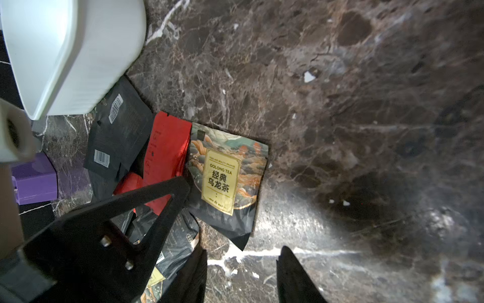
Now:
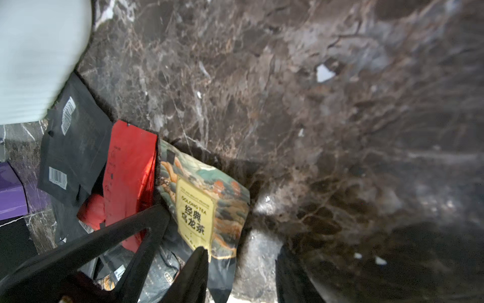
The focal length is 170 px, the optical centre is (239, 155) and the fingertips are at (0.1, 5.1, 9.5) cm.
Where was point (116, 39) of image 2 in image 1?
[163, 51]
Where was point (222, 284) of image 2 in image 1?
[242, 230]
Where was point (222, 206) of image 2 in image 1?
[246, 164]
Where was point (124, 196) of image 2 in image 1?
[162, 168]
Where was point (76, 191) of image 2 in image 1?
[117, 168]
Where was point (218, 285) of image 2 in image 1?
[238, 233]
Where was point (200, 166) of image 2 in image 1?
[227, 137]
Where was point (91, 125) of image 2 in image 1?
[136, 115]
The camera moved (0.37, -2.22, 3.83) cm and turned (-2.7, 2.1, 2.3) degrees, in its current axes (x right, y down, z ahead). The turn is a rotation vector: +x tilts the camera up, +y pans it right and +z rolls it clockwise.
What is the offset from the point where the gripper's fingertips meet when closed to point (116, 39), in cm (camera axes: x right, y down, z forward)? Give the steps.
Same point in image 1: (163, 51)
Lens distortion: small
With the camera's turn undone = (163, 51) rotated by (2.7, -2.1, -2.3) degrees = (148, 41)
Disparity in x = 148 - 116 = 32 px
Pixels from centre = 148 - 239 = -91 px
Depth = (focal length * move right - pixels from centre * move ahead) / disparity = (170 * 0.37 - (-91) * 3.83) / 32 = (62.9 - (-348.53)) / 32 = 411.43 / 32 = 12.9 cm
Right of the camera ≈ -9.3 cm
Down from the camera ≈ -8.2 cm
Offset = (right, down, depth) - fingertips = (-9.3, -8.2, 12.9) - (0.1, 5.1, 9.5) = (-9.4, -13.3, 3.4) cm
Between the fingers? no
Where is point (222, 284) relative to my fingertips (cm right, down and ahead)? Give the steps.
Same point in image 1: (242, 230)
Lens distortion: small
With the camera's turn undone = (242, 230) rotated by (2.7, -2.1, -2.3) degrees = (239, 221)
Disparity in y = 221 - 284 = -63 px
Pixels from centre = 221 - 155 = 66 px
Depth = (focal length * move down - pixels from centre * move ahead) / disparity = (170 * (-2.22) - 66 * 3.83) / (-63) = (-377.4 - 252.78) / (-63) = -630.18 / (-63) = 10.0 cm
Right of the camera ≈ -1.0 cm
Down from the camera ≈ 7.1 cm
Offset = (right, down, depth) - fingertips = (-1.0, 7.1, 10.0) - (0.1, 5.1, 9.5) = (-1.1, 2.0, 0.5) cm
Between the fingers? no
